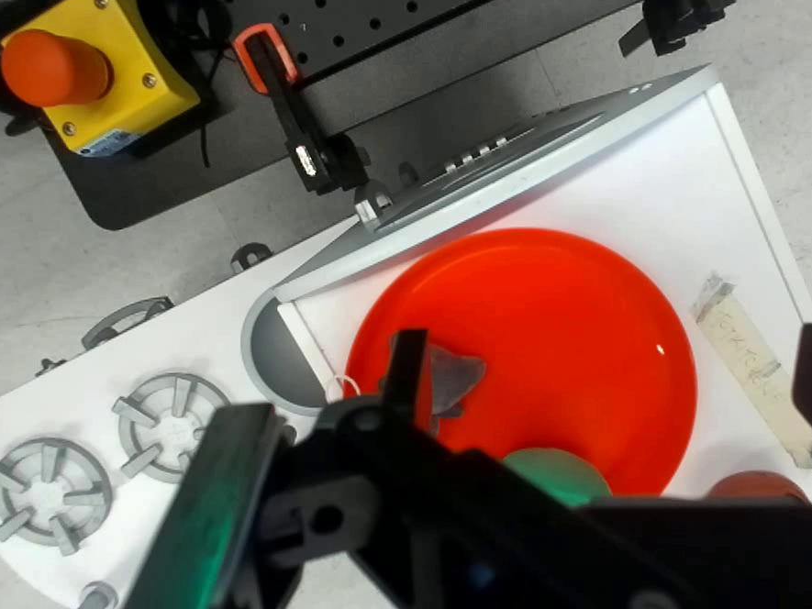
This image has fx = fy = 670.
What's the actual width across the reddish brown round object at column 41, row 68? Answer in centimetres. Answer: 3.5 cm
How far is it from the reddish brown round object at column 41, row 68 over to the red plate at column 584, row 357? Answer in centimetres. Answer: 31.3 cm
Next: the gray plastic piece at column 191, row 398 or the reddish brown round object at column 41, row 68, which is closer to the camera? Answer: The reddish brown round object
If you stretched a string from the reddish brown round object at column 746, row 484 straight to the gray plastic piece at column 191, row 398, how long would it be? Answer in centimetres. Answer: 61.3 cm
